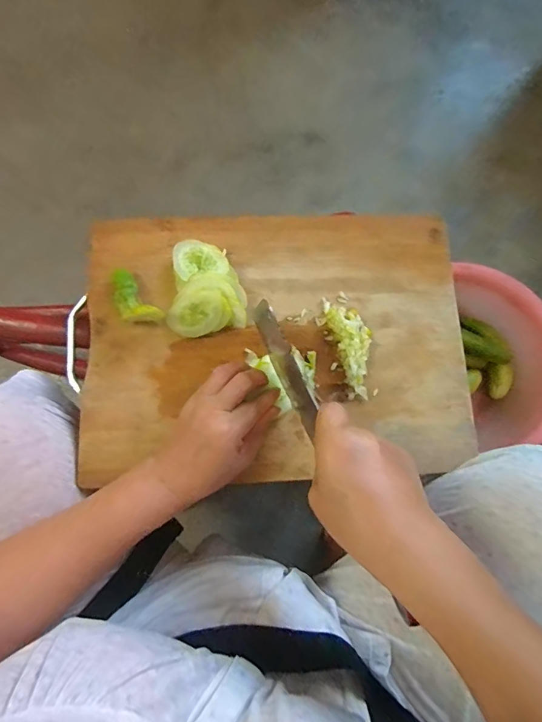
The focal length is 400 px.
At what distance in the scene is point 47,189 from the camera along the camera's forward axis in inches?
35.63

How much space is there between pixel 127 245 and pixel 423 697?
1.692 ft

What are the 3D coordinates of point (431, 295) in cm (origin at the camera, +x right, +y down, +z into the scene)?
(17.8, -7.2, 43.9)

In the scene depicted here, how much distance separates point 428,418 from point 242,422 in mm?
197

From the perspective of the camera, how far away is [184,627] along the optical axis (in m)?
0.331

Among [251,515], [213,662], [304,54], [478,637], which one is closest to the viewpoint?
[478,637]

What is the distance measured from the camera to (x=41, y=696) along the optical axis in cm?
21.8

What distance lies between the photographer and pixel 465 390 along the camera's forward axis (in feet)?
1.358

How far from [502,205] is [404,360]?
61.3 centimetres

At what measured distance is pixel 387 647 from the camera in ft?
1.164

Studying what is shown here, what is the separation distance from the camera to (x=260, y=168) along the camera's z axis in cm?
91.6

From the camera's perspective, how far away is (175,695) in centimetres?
24.2

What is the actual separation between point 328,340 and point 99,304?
0.247 m

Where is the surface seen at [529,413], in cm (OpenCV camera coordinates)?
(45.9, 9.4, 70.3)

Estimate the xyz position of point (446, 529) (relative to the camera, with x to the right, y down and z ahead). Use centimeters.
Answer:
(11.1, 10.7, 25.0)

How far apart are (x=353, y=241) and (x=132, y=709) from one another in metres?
0.439

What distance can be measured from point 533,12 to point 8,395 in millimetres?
1456

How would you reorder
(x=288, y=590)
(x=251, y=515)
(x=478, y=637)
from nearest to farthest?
(x=478, y=637) < (x=288, y=590) < (x=251, y=515)

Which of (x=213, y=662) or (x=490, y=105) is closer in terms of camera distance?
(x=213, y=662)

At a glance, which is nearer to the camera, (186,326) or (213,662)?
(213,662)

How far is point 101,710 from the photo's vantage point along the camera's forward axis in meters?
0.217

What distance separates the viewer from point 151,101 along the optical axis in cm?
93.4

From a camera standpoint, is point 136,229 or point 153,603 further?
point 136,229
